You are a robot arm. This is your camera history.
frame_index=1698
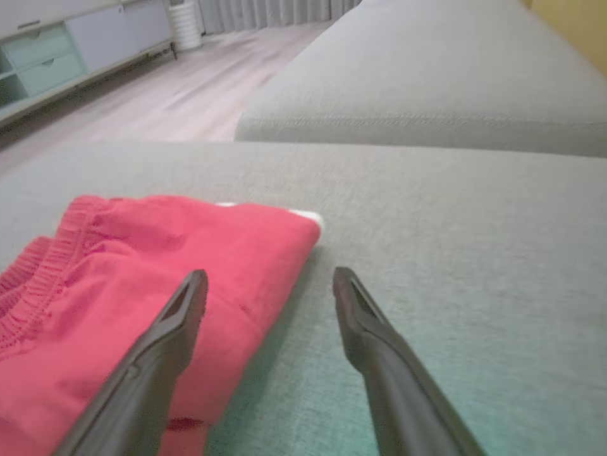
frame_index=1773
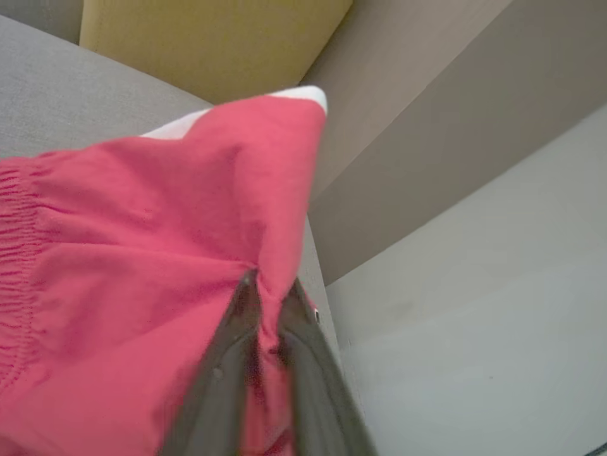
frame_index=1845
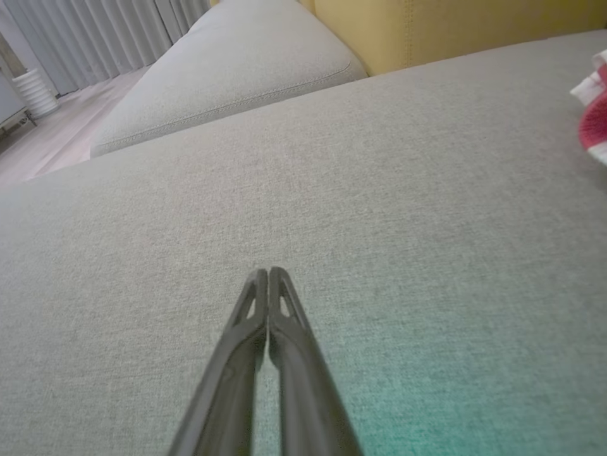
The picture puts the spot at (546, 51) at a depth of 0.323 metres.
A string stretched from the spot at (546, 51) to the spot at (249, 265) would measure 0.354 metres.
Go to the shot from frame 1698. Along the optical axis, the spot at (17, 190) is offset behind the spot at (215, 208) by 0.162 metres.
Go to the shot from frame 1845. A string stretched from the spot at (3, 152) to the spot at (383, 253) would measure 3.094 metres.
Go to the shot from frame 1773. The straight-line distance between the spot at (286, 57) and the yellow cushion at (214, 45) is 0.098 metres.
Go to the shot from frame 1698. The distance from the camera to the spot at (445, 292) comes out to 0.155 metres.
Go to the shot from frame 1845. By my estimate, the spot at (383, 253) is 0.157 metres from the camera.
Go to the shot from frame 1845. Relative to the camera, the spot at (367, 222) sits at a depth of 0.173 metres.
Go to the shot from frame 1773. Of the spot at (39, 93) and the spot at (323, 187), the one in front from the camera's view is the spot at (39, 93).
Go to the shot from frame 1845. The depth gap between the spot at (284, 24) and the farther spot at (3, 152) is 1.295 metres.
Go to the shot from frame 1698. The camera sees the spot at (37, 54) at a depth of 1.680 metres.
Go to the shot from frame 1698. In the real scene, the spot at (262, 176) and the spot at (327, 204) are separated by 0.075 metres, point to point.
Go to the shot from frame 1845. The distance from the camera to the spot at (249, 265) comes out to 0.166 metres.
